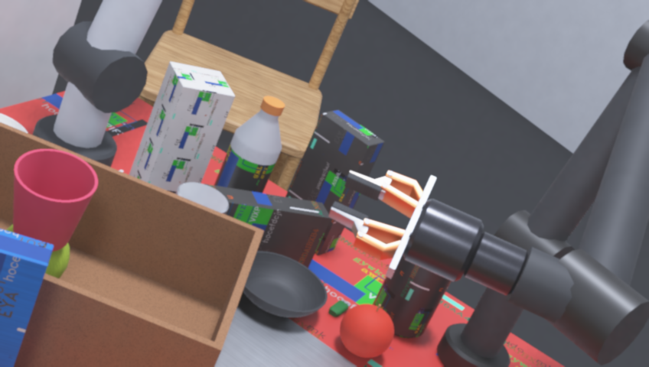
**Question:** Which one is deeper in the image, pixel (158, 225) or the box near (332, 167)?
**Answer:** the box near (332, 167)

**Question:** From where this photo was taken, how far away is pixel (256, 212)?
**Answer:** 1.44 metres

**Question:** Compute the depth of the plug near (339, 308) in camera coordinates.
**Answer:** 1.46 metres

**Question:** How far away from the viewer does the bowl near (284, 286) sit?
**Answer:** 1.46 metres

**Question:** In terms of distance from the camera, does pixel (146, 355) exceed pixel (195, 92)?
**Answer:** no

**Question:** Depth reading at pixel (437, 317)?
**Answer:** 1.56 metres

